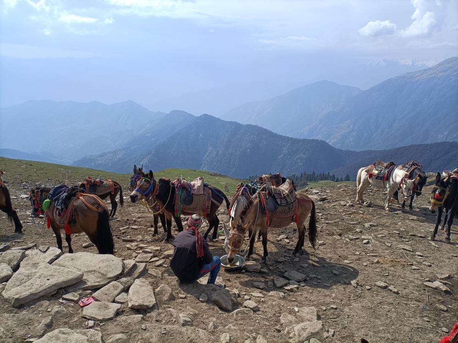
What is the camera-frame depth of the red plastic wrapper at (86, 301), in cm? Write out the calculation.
Edges: (78, 304), (93, 298)
Real span across the line of sight ≈ 32.2 cm
Apparent span = √((93 − 78)² + (304 − 298)²) = 16 px
Focal length ≈ 260 px
Depth = focal length × real span ÷ apparent span = 260 × 32.2 ÷ 16 = 523.2 cm
